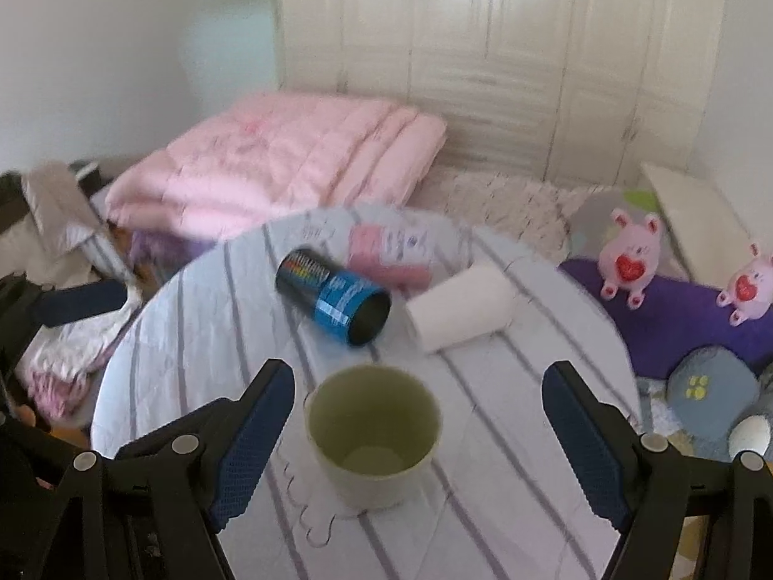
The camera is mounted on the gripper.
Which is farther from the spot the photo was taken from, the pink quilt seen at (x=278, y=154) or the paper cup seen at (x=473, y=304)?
pink quilt

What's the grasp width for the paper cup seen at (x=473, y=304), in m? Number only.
0.06

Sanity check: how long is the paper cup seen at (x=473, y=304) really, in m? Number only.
0.10

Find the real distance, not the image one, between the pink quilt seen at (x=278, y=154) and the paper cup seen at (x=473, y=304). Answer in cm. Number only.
98

